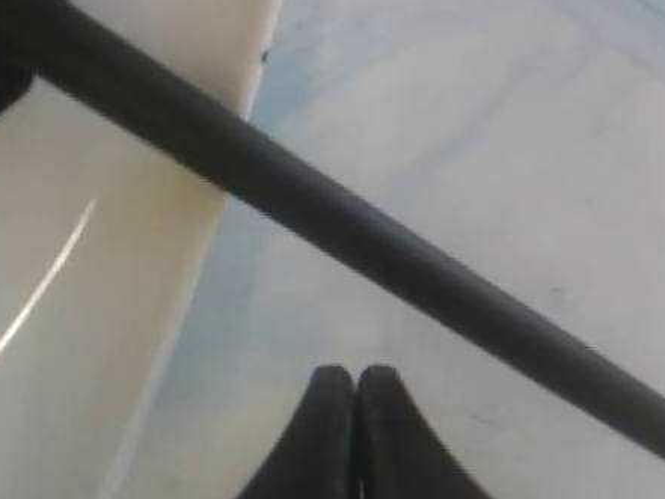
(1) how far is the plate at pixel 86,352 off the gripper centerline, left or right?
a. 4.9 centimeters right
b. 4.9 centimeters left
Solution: b
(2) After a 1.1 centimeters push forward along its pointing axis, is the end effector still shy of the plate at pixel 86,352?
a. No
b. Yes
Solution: b
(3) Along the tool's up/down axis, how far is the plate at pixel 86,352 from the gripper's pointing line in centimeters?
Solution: 0.3 centimeters up.
